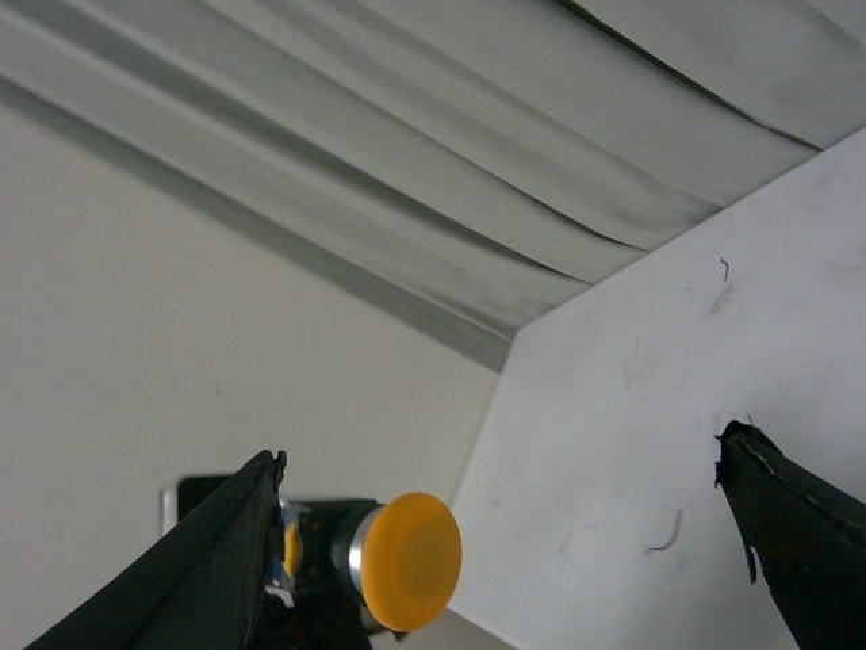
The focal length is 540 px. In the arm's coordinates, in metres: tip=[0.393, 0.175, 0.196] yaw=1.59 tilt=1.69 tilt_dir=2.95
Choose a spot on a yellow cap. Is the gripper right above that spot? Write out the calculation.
Yellow cap: pixel (413, 559)
Spot straight below the gripper: right of the image
Error right in the image ≈ -0.049 m
Error up in the image ≈ 0.031 m
Image right, in the arm's axes = (cos(yaw), sin(yaw)) = (cos(1.59), sin(1.59)) = (-0.019, 1.000)
Image up, in the arm's axes = (-sin(yaw), cos(yaw)) = (-1.000, -0.019)
Move = error right × image right + error up × image up = -0.049 × (-0.019, 1.000) + 0.031 × (-1.000, -0.019) = (-0.030, -0.050) m
Goal = tip + move = (0.393, 0.175) + (-0.030, -0.050) = (0.363, 0.125) m
Distance to move = √((-0.030)² + (-0.050)²) = 0.058 m
Lined up (within 0.02 m)? 0.058 ≥ 0.02, so no
